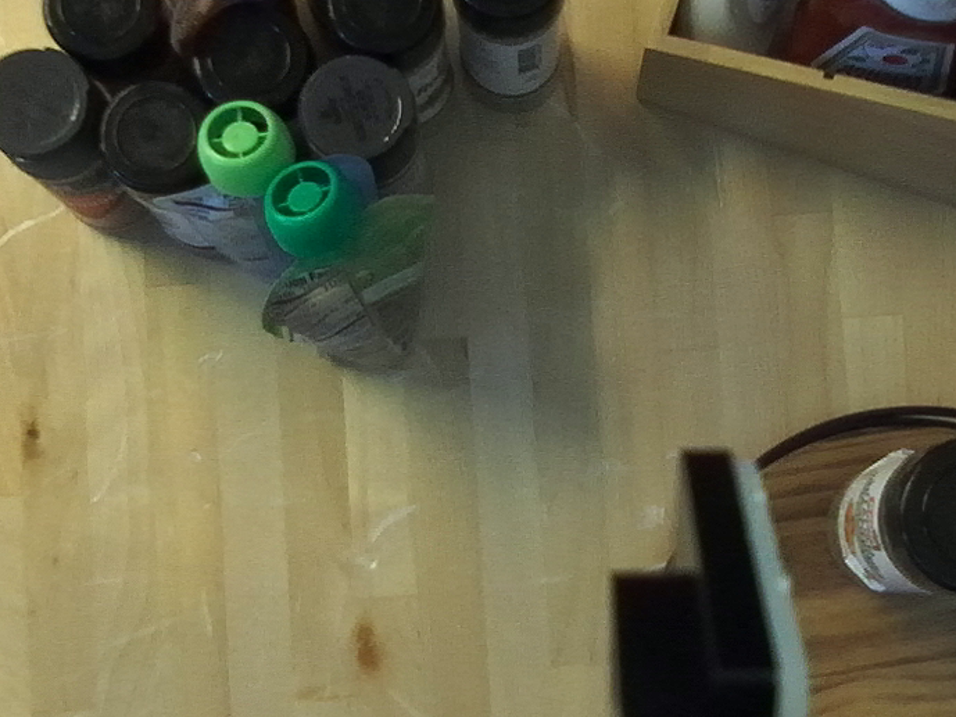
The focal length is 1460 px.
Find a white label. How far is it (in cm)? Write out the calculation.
Position in the image: (874, 56)
Edge pixels: (830, 48), (950, 70)
Apparent span = √((950 − 830)² + (70 − 48)²) = 122 px
Actual span ≈ 4.8 cm
Depth = focal length × actual span ÷ apparent span = 1460 × 4.8 ÷ 122 = 57.4 cm
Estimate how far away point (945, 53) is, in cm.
56.4
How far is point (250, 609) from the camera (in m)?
0.637
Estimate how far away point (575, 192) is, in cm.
65.6
